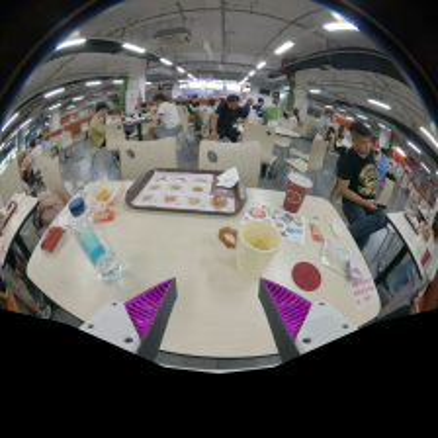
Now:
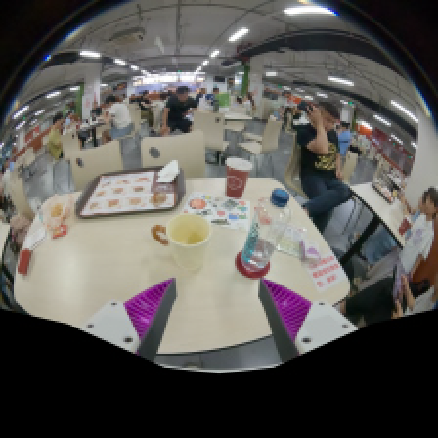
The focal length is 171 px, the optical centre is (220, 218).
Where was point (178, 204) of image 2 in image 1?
[239, 210]
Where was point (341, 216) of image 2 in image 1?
[373, 244]
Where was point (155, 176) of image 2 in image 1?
[214, 180]
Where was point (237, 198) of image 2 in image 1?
[293, 213]
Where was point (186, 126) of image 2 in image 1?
[235, 135]
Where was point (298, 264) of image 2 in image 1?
[343, 282]
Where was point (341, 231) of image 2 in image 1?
[371, 259]
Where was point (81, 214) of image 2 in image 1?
[132, 203]
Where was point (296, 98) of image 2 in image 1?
[337, 118]
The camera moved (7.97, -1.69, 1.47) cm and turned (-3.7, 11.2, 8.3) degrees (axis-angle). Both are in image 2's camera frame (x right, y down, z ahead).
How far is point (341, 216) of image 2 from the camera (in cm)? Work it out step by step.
In image 1: (373, 244)
Lens distortion: too large to triangulate
Estimated depth ≈ 197.1 cm
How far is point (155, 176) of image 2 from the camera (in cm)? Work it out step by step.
In image 1: (214, 180)
Lens distortion: too large to triangulate
Estimated depth ≈ 64.4 cm
